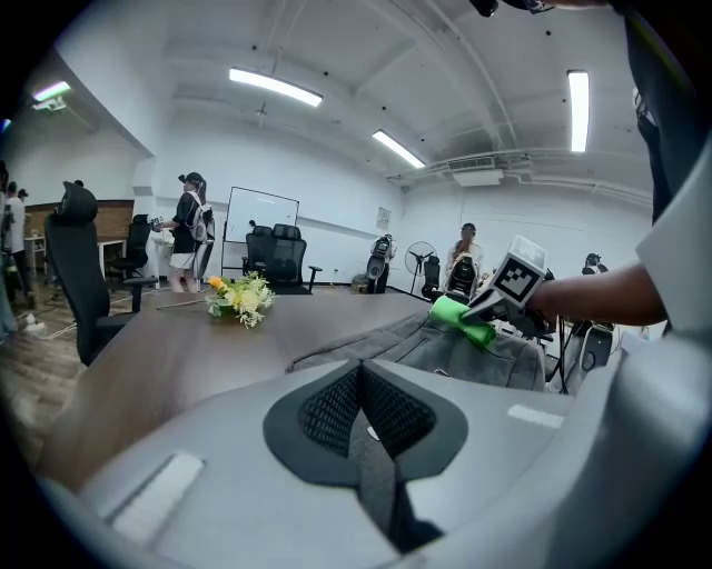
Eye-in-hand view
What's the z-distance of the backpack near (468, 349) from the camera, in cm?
31.1 cm
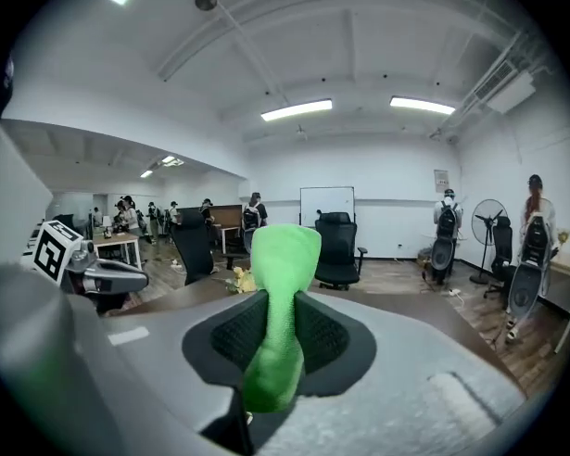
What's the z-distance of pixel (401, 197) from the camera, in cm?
265.0 cm
